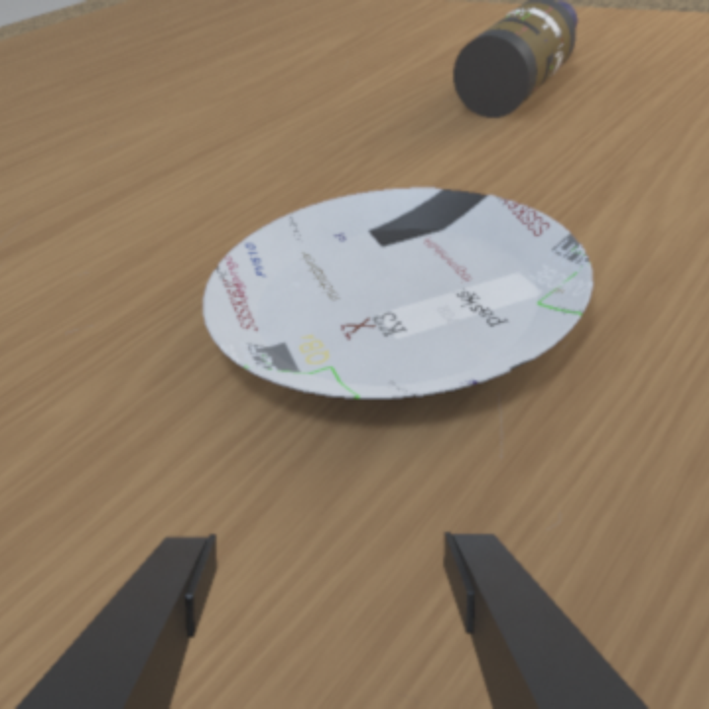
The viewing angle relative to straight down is 53°.
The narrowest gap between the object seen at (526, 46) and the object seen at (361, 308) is 14.2 cm.
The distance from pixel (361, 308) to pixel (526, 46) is 25.6 cm.
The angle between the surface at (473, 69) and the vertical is 0°.
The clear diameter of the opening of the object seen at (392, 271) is 16.7 cm.
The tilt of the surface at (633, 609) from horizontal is 0°.
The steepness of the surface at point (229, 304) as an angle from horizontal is 32°.
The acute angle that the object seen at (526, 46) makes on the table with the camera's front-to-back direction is 36°.
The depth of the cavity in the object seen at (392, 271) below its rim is 1.3 cm.
